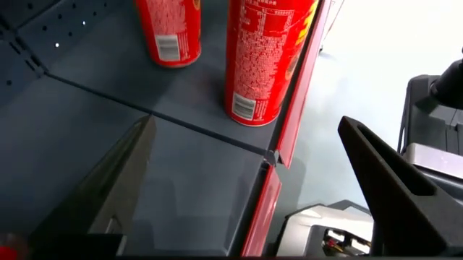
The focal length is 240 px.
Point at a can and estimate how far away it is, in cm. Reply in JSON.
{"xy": [169, 16], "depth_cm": 23.2}
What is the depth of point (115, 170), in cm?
8.5
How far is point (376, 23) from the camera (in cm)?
179.2
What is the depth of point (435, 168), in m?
0.418
